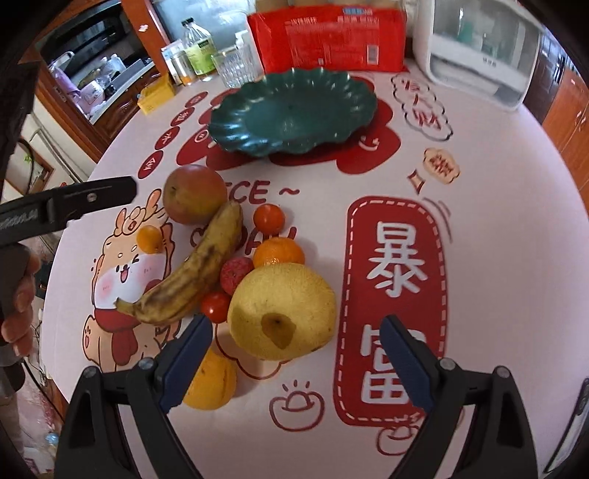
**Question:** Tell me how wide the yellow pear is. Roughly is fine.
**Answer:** I'd say 7 centimeters.

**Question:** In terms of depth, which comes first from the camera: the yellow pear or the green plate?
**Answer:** Should be the yellow pear.

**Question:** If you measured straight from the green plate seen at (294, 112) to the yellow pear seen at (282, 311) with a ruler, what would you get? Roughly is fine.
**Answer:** I'd say 27 centimeters.

